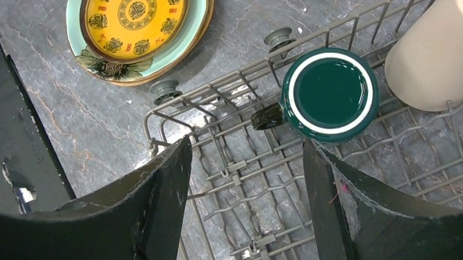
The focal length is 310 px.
Q1. Would the claim 'the beige tumbler seen at x=455, y=45 sits to the left of the dark green handled mug seen at x=329, y=96 from the camera's view' be a mistake?
A: yes
B: no
A1. A

Q2. Trimming the image upward from its lower edge, which of the beige tumbler seen at x=455, y=45 or the dark green handled mug seen at x=329, y=96 is the last to be trimmed off?
A: the beige tumbler
B: the dark green handled mug
A2. A

Q3. Suppose a coordinate system puts the beige tumbler seen at x=455, y=45 at a lower x than the dark green handled mug seen at x=329, y=96. Toward which image side, left or right, does x increase?
A: left
B: right
A3. A

Q4. In a NumPy image array indexed as img[row, col] with row 0 at the top, is the row index of the beige tumbler seen at x=455, y=45 larger than that of the dark green handled mug seen at x=329, y=96?
A: yes
B: no
A4. B

